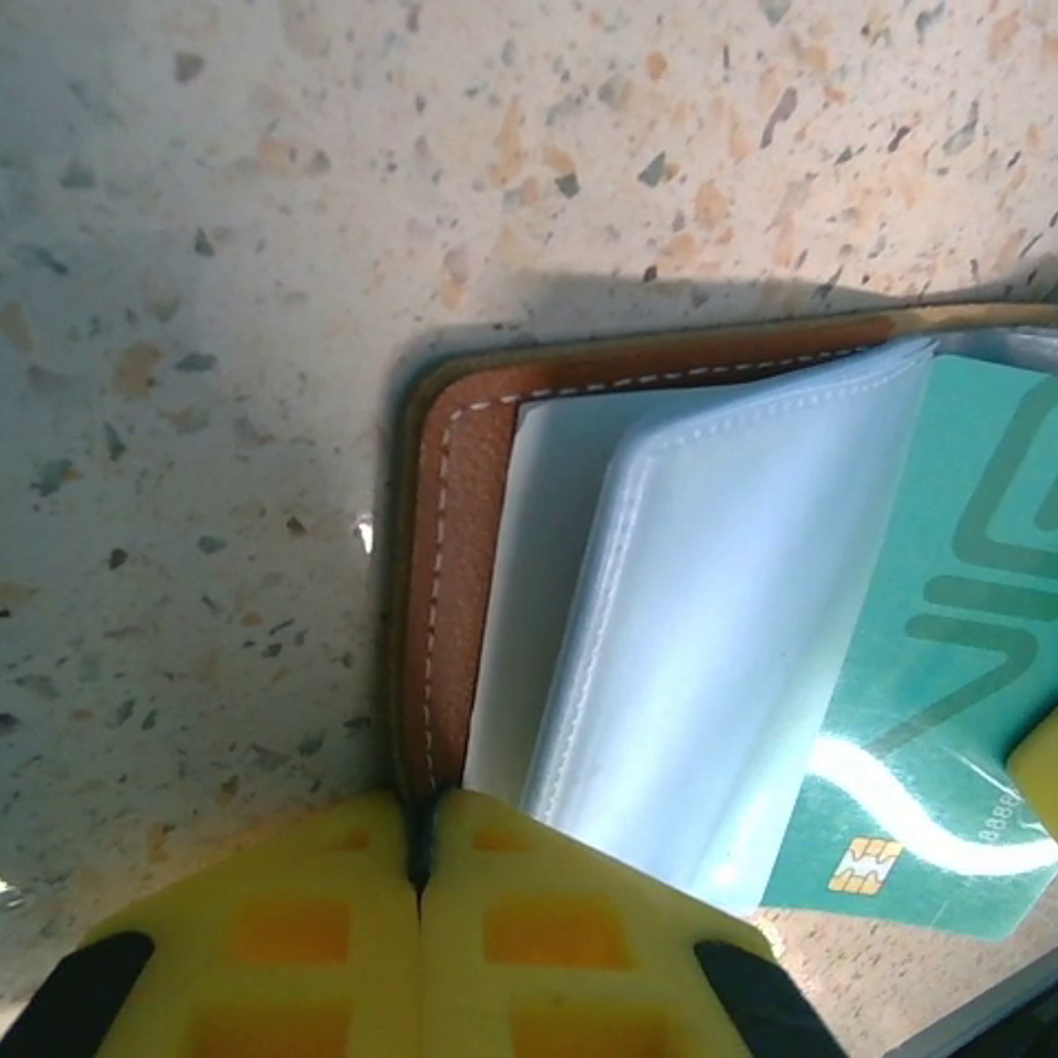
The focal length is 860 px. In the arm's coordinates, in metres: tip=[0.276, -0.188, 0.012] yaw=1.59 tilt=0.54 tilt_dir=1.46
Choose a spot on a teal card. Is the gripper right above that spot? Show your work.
Teal card: pixel (940, 664)
Going straight down, the gripper lands at: (405, 819)
Error right in the image ≈ 0.072 m
Error up in the image ≈ 0.004 m
Image right, in the arm's axes = (cos(yaw), sin(yaw)) = (cos(1.59), sin(1.59)) = (-0.019, 1.000)
Image up, in the arm's axes = (-sin(yaw), cos(yaw)) = (-1.000, -0.019)
Move = error right · image right + error up · image up = 0.072 · (-0.019, 1.000) + 0.004 · (-1.000, -0.019) = (-0.005, 0.072) m
Target = tip + move = (0.276, -0.188) + (-0.005, 0.072) = (0.271, -0.116) m
Length of the move = √((-0.005)² + 0.072²) = 0.072 m
Lined up (within 0.02 m)? 0.072 ≥ 0.02, so no
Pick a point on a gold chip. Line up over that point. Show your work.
Gold chip: pixel (867, 867)
Going straight down, the gripper lands at: (405, 819)
Error right in the image ≈ 0.069 m
Error up in the image ≈ -0.033 m
Image right, in the arm's axes = (cos(yaw), sin(yaw)) = (cos(1.59), sin(1.59)) = (-0.019, 1.000)
Image up, in the arm's axes = (-sin(yaw), cos(yaw)) = (-1.000, -0.019)
Move = error right · image right + error up · image up = 0.069 · (-0.019, 1.000) + (-0.033) · (-1.000, -0.019) = (0.032, 0.070) m
Target = tip + move = (0.276, -0.188) + (0.032, 0.070) = (0.308, -0.118) m
Length of the move = √(0.032² + 0.070²) = 0.077 m
Lined up to begin with (within 0.02 m)? 0.077 ≥ 0.02, so no
